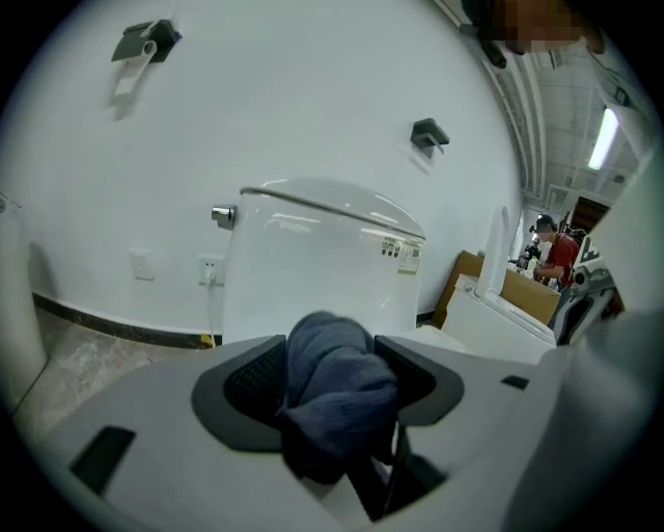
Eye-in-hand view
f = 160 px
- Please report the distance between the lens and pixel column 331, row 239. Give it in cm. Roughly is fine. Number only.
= 22
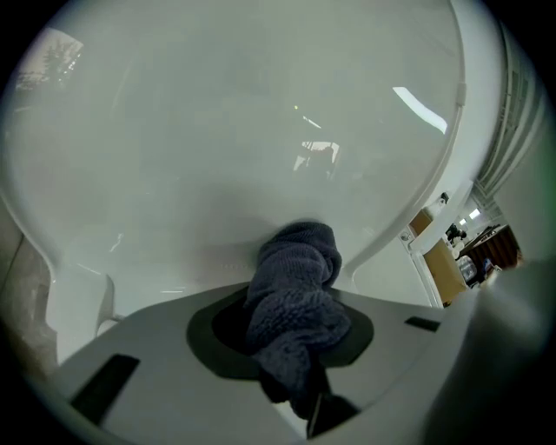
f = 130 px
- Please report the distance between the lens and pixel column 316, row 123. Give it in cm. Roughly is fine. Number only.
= 7
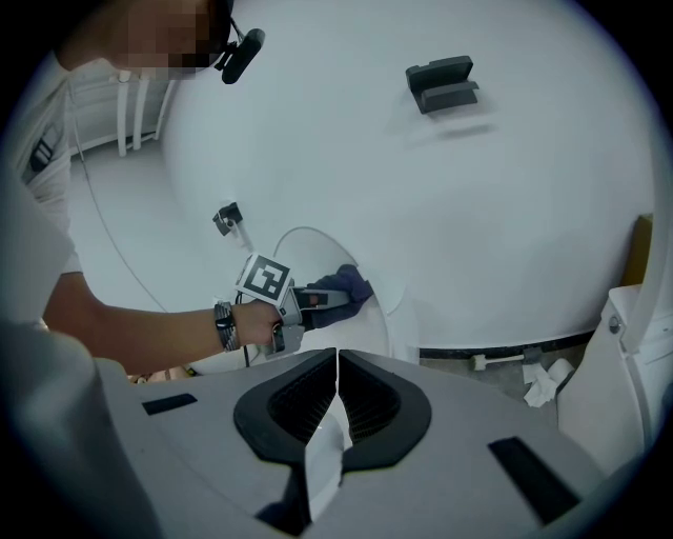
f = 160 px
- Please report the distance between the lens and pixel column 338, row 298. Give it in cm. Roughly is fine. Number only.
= 28
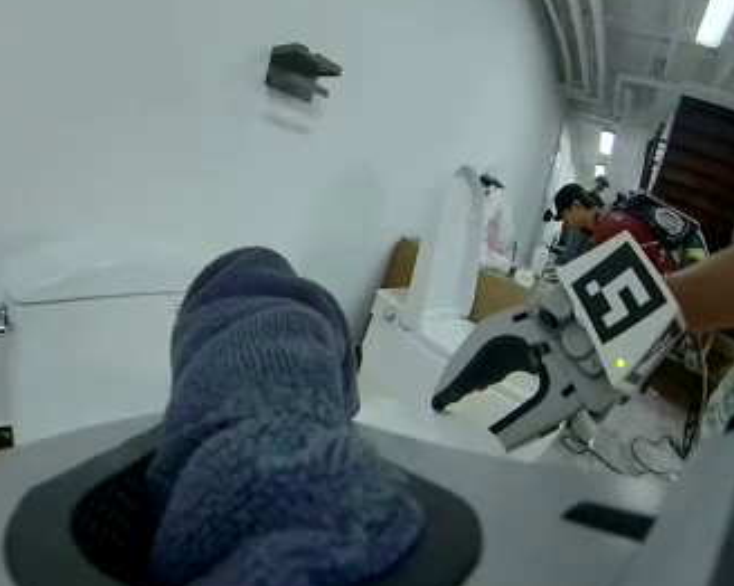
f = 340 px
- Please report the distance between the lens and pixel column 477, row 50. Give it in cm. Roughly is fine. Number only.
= 157
